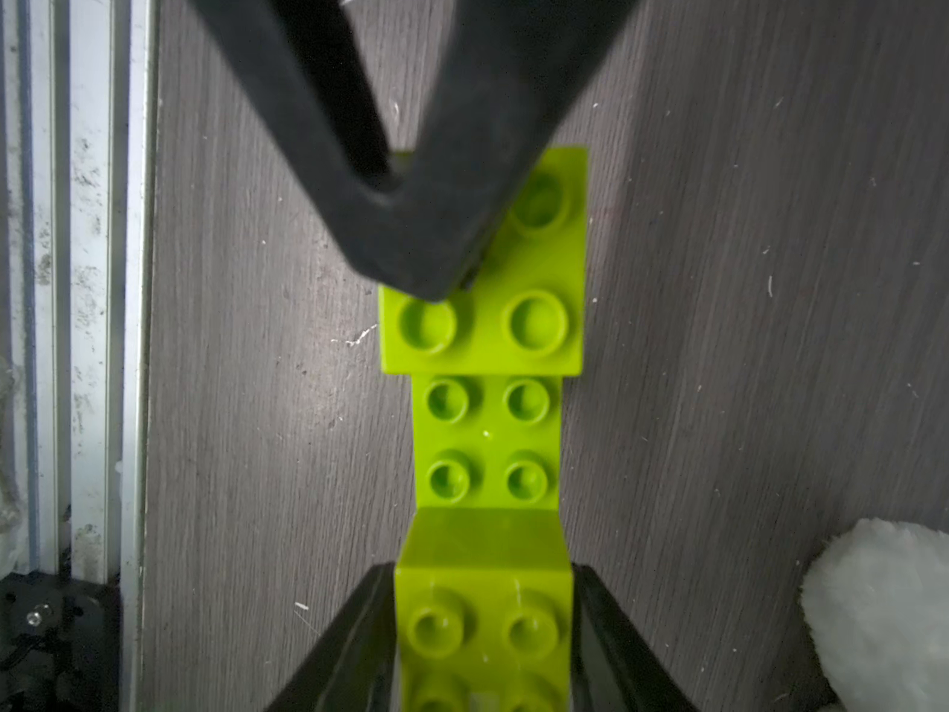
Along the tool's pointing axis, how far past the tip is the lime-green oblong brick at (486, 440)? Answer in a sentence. Ignoring sideways offset, the lime-green oblong brick at (486, 440) is ahead of the fingertips along the gripper's axis by 7mm.
